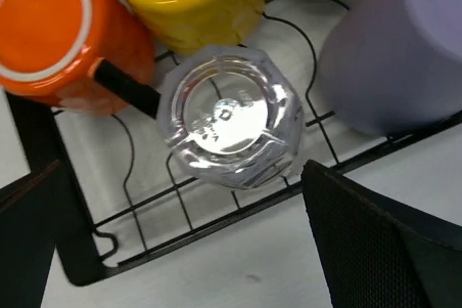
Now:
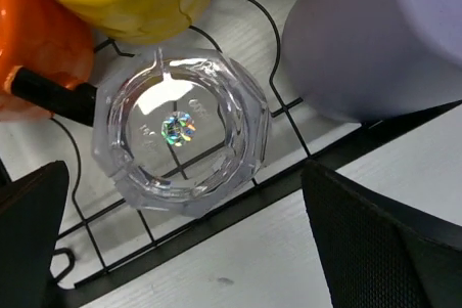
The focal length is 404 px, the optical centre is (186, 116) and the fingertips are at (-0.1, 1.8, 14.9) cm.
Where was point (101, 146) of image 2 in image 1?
[164, 122]
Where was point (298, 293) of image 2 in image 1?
[321, 296]
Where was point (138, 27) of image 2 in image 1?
[196, 37]
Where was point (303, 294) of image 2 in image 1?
[325, 297]
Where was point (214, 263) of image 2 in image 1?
[244, 259]
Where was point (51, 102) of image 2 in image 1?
[121, 92]
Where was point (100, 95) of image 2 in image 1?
[167, 81]
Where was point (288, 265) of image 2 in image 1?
[313, 268]
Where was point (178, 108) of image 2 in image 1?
[228, 95]
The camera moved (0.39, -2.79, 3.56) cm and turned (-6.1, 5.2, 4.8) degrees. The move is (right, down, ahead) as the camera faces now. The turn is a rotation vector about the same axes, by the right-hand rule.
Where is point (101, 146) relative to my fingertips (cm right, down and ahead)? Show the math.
In image 1: (164, 122)
Lens distortion: small
With the camera's turn undone = (164, 122) rotated by (6.1, -5.2, -4.8) degrees = (126, 82)
Disparity in y = 82 − 146 = -64 px
Pixels from centre = 82 − 116 = -34 px
Depth = (focal length × move down − pixels from centre × move ahead) ÷ disparity = (404 × (-2.79) − (-34) × 3.56) ÷ (-64) = (-1127.16 − (-121.04)) ÷ (-64) = -1006.12 ÷ (-64) = 15.7 cm
Right of the camera = (x − centre x) × depth ÷ focal length = (101 − 186) × 15.7 ÷ 404 = -3.3 cm
Down from the camera = (y − centre y) × depth ÷ focal length = (146 − 116) × 15.7 ÷ 404 = 1.2 cm
From the fingertips = (right, down, depth) − fingertips = (-3.3, 1.2, 15.7) − (-0.1, 1.8, 14.9) = (-3.2, -0.6, 0.8) cm
Would closing now pinch that exact spot? maybe
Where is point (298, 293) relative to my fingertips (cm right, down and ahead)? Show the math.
In image 1: (321, 296)
Lens distortion: small
With the camera's turn undone = (321, 296) rotated by (6.1, -5.2, -4.8) degrees = (289, 233)
Disparity in y = 233 − 293 = -60 px
Pixels from centre = 233 − 116 = 117 px
Depth = (focal length × move down − pixels from centre × move ahead) ÷ disparity = (404 × (-2.79) − 117 × 3.56) ÷ (-60) = (-1127.16 − 416.52) ÷ (-60) = -1543.68 ÷ (-60) = 25.7 cm
Right of the camera ≈ 7.3 cm
Down from the camera ≈ 11.4 cm
From the fingertips = (right, down, depth) − fingertips = (7.3, 11.4, 25.7) − (-0.1, 1.8, 14.9) = (7.4, 9.6, 10.8) cm
Would closing now pinch that exact spot? no
